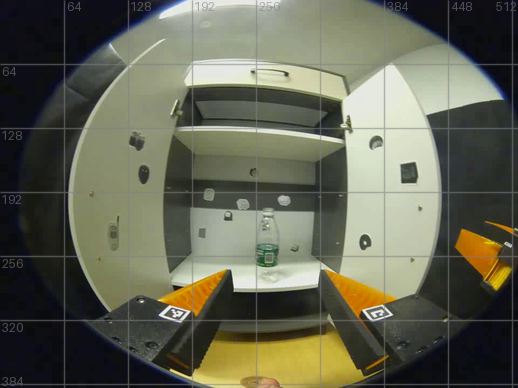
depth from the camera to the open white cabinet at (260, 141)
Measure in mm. 453 millimetres
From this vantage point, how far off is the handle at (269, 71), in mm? 356 millimetres
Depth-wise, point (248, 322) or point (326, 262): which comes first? Point (248, 322)
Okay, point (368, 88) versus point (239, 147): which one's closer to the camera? Point (368, 88)
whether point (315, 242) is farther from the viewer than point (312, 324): Yes
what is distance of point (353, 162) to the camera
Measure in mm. 362 millimetres
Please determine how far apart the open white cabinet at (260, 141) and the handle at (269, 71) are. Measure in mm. 232 millimetres
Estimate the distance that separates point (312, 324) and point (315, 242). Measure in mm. 342 millimetres
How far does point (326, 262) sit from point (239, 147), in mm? 497 millimetres
